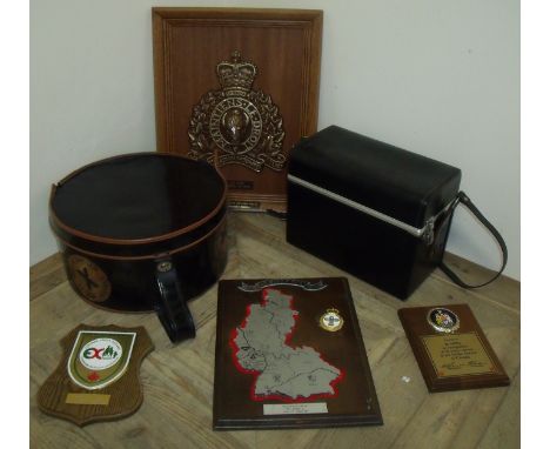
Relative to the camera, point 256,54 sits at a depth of 1.74 m.
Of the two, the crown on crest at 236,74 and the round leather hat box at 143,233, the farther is the crown on crest.
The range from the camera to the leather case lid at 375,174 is 1.56 m.
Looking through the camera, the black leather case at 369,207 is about 1.57 m away.
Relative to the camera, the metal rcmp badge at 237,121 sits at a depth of 1.77 m.
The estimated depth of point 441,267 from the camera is 1.71 m.
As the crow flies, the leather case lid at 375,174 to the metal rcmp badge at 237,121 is 0.37 m.
